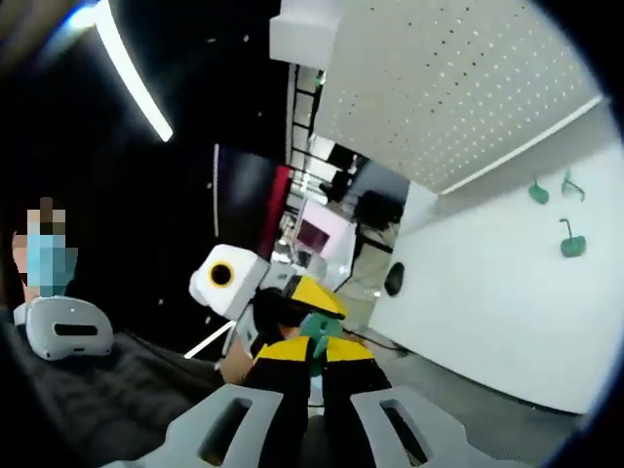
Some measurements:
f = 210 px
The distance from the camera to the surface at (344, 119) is 37.5 centimeters.
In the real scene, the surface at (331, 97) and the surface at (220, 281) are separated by 36.8 centimeters, point to point.
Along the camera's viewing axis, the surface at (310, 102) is 355.2 centimeters out.
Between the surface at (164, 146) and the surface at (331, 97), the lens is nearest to the surface at (331, 97).
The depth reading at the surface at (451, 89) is 19.7 centimeters.
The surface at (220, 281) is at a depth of 19.5 centimeters.
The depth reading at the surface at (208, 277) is 18.9 centimeters.
